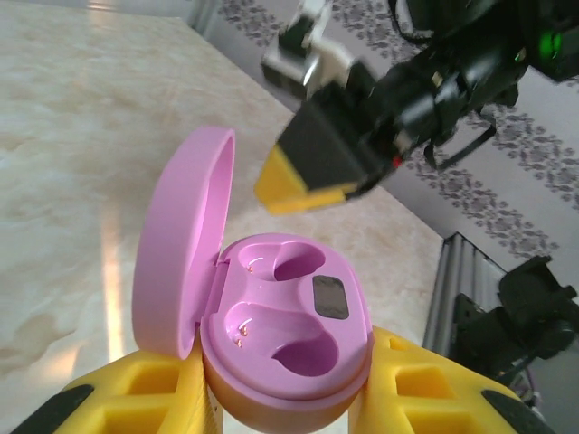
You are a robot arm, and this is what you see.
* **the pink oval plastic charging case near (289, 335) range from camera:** 8 centimetres
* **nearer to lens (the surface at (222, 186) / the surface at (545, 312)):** the surface at (222, 186)
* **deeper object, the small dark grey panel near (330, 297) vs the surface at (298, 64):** the surface at (298, 64)
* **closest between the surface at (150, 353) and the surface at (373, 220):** the surface at (150, 353)
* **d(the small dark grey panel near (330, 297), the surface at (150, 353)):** 4 centimetres
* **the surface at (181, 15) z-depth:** 76 centimetres
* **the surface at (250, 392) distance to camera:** 7 centimetres
